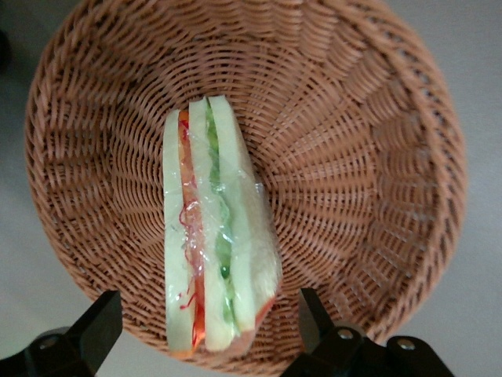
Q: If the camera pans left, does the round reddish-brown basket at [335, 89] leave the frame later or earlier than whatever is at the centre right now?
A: earlier
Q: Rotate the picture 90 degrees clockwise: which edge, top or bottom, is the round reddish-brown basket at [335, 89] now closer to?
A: bottom
